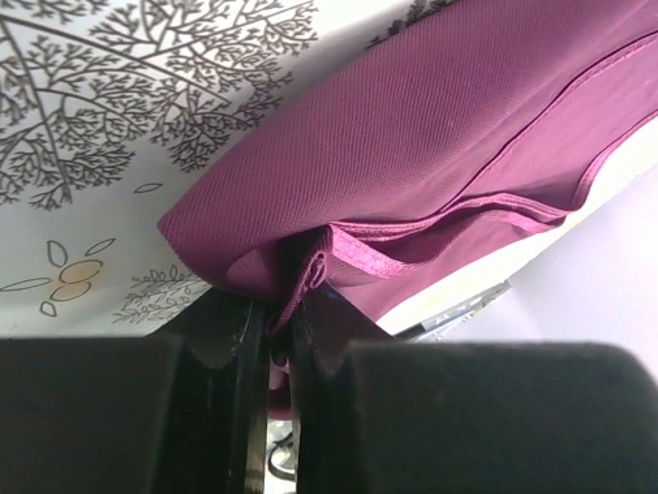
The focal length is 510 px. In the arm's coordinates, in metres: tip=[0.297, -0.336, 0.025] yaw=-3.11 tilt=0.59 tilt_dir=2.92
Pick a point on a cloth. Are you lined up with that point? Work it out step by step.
Cloth: at (456, 142)
Going straight down, the gripper lands at: (270, 236)
Error right in the picture ≈ 0.032 m
Error up in the picture ≈ 0.052 m
Picture right, in the arm's axes = (cos(yaw), sin(yaw)) = (cos(-3.11), sin(-3.11)) = (-1.000, -0.032)
Picture up, in the arm's axes = (-sin(yaw), cos(yaw)) = (0.032, -1.000)
Move = error right · picture right + error up · picture up = 0.032 · (-1.000, -0.032) + 0.052 · (0.032, -1.000) = (-0.030, -0.053) m
Target = tip + move = (0.297, -0.336) + (-0.030, -0.053) = (0.267, -0.389) m
Length of the move = √((-0.030)² + (-0.053)²) = 0.061 m
Lined up (within 0.02 m)? 0.061 ≥ 0.02, so no
